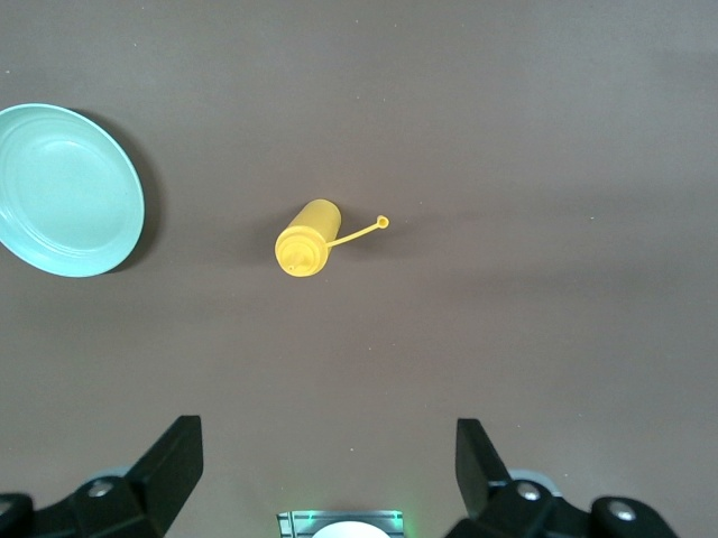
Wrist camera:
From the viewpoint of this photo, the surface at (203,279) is 55.0 cm away.
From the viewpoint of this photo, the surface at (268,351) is 58.2 cm away.
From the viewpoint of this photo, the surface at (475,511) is 12.0 cm away.
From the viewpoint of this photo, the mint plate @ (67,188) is 51.1 cm away.
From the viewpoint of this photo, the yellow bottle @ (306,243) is 37.8 cm away.
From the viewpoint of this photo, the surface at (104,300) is 56.6 cm away.
